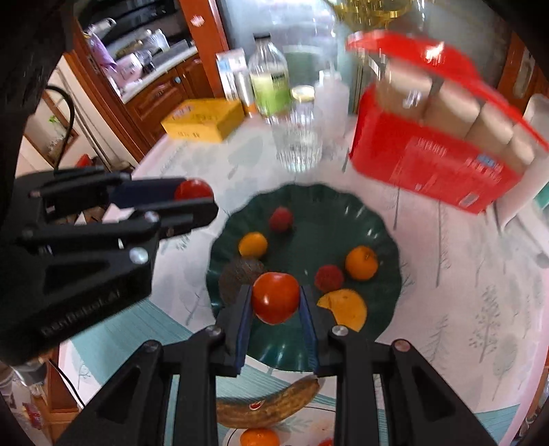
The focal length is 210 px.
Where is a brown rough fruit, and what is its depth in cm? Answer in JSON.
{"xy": [237, 274], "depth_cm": 20.9}
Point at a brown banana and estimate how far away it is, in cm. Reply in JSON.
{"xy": [271, 401], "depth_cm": 17.9}
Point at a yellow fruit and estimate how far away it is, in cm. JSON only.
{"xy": [345, 307], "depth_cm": 19.0}
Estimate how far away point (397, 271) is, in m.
0.221
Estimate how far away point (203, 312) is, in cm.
25.7
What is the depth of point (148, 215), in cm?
8.3
